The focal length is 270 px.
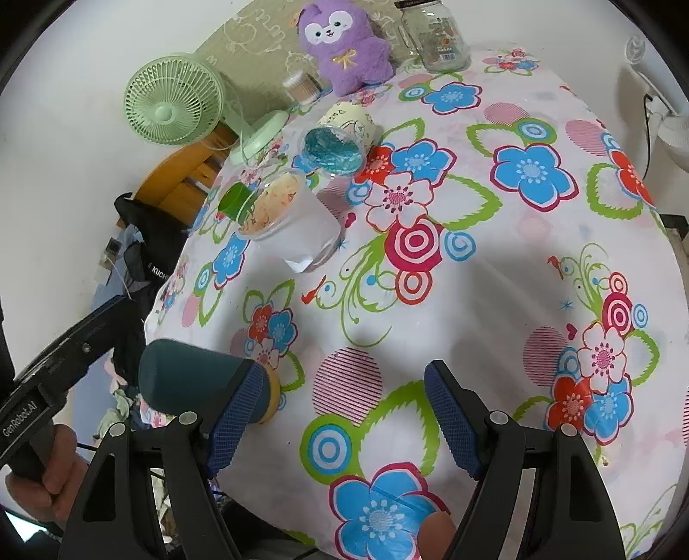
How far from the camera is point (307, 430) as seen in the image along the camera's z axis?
187 mm

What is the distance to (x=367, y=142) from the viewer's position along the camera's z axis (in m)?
0.247

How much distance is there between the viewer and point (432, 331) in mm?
169

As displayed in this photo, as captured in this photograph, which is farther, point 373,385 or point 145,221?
point 145,221

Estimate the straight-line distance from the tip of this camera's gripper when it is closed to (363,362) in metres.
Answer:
0.061

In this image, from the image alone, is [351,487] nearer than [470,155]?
Yes

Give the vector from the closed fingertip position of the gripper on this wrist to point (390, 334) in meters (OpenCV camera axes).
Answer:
(0.033, -0.009, 0.055)

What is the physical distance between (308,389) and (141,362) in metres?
0.135

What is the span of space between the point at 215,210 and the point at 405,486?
0.529 metres

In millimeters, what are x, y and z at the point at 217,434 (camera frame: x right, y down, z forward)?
(-39, 44, 68)

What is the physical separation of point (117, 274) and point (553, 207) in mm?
1518

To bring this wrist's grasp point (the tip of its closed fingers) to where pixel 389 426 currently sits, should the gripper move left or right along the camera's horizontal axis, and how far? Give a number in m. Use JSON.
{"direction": "right", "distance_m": 0.030}

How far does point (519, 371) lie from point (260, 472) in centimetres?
22.3

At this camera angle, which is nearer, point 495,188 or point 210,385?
point 210,385

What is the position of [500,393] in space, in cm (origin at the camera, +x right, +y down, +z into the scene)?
(9.4, 5.9, 13.0)

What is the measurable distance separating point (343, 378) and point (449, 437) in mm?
115

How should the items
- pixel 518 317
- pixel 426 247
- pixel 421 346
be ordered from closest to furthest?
pixel 518 317
pixel 421 346
pixel 426 247

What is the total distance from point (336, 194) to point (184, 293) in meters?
0.307

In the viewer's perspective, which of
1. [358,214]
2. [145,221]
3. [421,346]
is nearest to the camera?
[421,346]

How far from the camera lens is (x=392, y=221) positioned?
8.80 inches

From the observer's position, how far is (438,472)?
0.424 ft

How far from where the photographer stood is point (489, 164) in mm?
190

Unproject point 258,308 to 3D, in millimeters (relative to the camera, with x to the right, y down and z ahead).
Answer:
(-89, 14, 271)

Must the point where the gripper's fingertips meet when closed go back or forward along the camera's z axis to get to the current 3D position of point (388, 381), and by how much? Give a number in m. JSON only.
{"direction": "forward", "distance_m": 0.043}

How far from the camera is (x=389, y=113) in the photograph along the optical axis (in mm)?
298

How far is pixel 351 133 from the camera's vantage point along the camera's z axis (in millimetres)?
226

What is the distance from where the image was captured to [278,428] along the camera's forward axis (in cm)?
20.1
